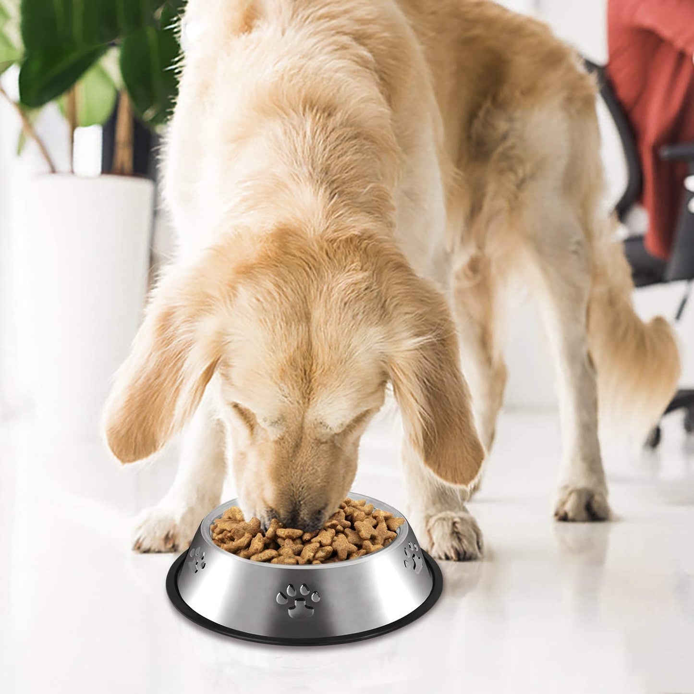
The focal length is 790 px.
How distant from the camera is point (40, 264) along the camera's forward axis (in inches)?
111

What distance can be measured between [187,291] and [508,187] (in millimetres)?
1199

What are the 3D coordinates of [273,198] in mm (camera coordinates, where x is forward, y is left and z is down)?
(1335, 123, -250)

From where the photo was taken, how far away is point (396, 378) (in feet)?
4.20

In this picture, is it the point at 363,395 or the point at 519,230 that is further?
the point at 519,230

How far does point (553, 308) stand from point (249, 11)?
3.77ft

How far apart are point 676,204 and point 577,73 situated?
1090mm

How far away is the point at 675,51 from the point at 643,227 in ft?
2.35

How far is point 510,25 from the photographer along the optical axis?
228 cm

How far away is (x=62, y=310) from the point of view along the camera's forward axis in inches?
111

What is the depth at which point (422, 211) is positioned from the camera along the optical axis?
5.53ft

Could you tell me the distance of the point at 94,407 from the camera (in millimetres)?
2850

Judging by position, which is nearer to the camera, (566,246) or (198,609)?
(198,609)

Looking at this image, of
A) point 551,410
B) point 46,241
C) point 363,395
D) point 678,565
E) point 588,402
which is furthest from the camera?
point 551,410

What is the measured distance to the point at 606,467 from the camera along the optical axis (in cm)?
264

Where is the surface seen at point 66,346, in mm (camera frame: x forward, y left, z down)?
(2822, 1001, -2)

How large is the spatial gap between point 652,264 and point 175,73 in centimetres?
187

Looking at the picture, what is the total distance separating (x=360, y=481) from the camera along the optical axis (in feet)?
7.96

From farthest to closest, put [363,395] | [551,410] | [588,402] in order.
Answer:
[551,410]
[588,402]
[363,395]

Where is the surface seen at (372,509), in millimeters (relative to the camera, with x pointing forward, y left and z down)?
(1534, -50, 316)

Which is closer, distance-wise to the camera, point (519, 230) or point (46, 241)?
point (519, 230)

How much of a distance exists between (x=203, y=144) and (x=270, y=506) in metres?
0.75

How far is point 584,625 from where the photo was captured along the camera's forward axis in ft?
4.57
